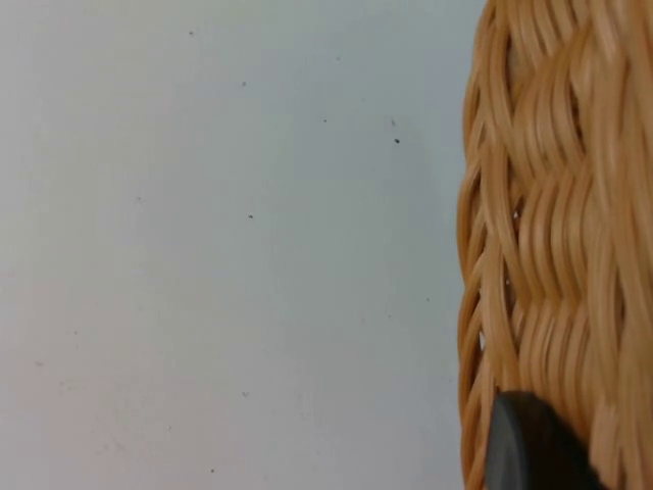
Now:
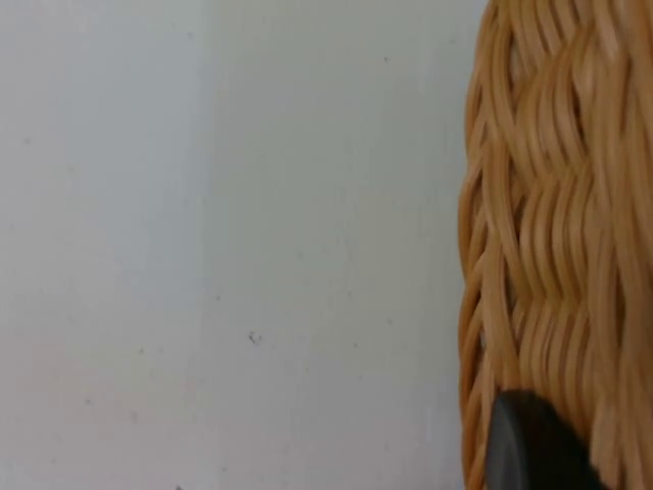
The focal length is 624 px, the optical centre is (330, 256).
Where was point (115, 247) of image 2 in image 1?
[179, 352]
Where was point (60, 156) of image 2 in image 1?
[154, 312]
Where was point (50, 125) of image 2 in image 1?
[150, 298]
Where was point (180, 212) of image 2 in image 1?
[209, 333]
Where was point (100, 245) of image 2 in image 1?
[173, 352]
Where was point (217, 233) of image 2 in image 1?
[227, 342]
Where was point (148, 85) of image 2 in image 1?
[193, 274]
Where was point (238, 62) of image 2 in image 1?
[234, 258]
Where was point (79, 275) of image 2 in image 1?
[163, 366]
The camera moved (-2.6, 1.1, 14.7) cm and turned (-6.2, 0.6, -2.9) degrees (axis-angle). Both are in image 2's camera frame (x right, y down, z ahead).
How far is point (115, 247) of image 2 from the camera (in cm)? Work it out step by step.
Match in image 1: (179, 352)
Lens distortion: small
With the camera's turn undone = (179, 352) rotated by (6.2, -0.6, 2.9) degrees = (171, 276)
Disparity in x = 171 − 115 = 56 px
Pixels from centre = 171 − 330 = -159 px
Depth = (focal length × move right − pixels from centre × move ahead) ÷ disparity = (624 × (-2.6) − (-159) × 14.7) ÷ 56 = (-1622.4 − (-2337.3)) ÷ 56 = 714.9 ÷ 56 = 12.8 cm
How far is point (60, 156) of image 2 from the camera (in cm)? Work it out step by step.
Match in image 1: (154, 312)
Lens distortion: small
With the camera's turn undone = (154, 312) rotated by (6.2, -0.6, 2.9) degrees = (147, 235)
Disparity in x = 147 − 60 = 87 px
Pixels from centre = 147 − 330 = -183 px
Depth = (focal length × move right − pixels from centre × move ahead) ÷ disparity = (624 × (-2.6) − (-183) × 14.7) ÷ 87 = (-1622.4 − (-2690.1)) ÷ 87 = 1067.7 ÷ 87 = 12.3 cm
